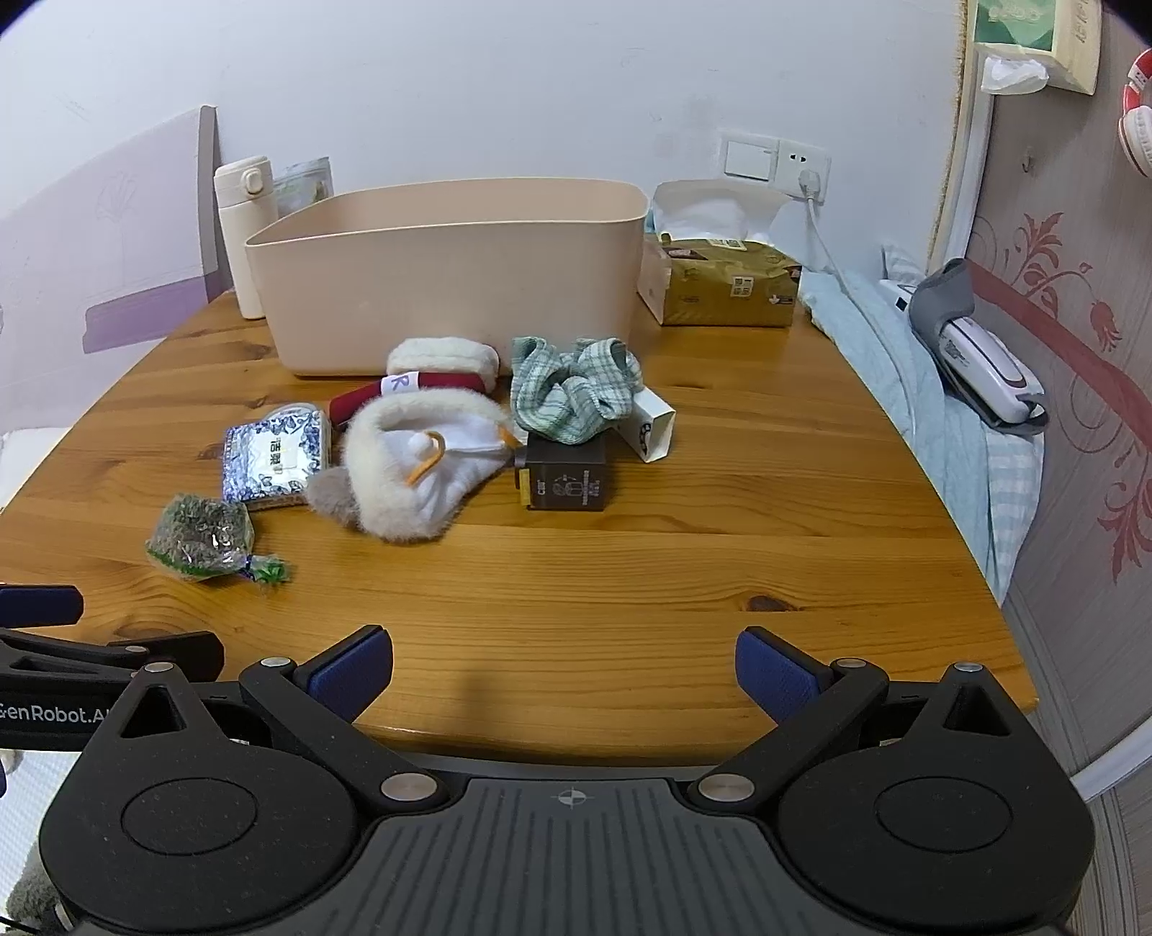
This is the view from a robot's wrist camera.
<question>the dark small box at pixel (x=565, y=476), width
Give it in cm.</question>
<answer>4.6 centimeters</answer>
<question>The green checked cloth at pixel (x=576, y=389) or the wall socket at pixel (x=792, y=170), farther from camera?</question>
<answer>The wall socket</answer>
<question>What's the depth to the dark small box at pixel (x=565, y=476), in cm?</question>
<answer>25.8 centimeters</answer>
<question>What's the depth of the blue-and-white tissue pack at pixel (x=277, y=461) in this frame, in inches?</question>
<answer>10.2 inches</answer>
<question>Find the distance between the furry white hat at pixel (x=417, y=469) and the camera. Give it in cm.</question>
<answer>24.7 centimeters</answer>
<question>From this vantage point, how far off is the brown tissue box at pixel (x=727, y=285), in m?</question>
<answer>0.420 meters</answer>
